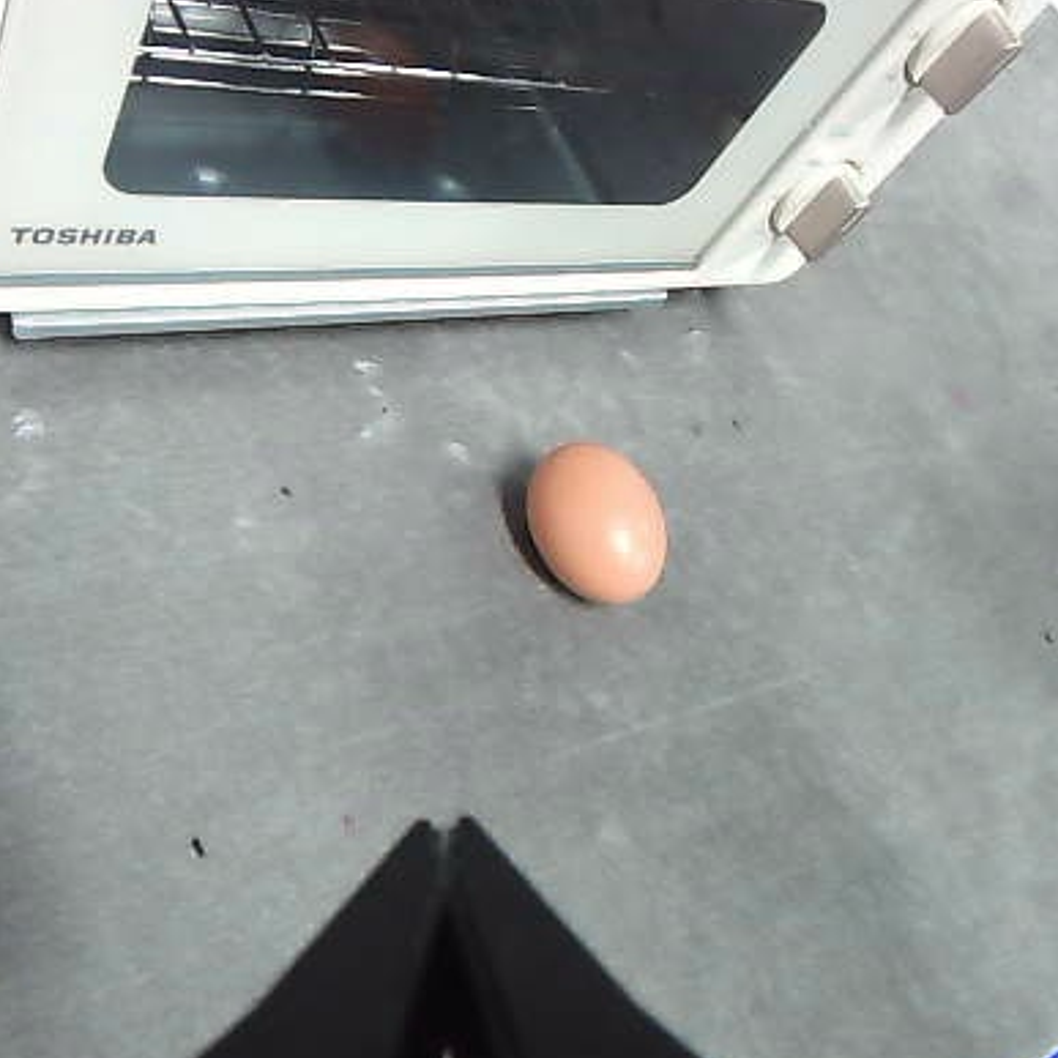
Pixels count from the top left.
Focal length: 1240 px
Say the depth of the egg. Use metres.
Maybe 0.414 m.
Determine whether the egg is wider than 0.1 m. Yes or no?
no
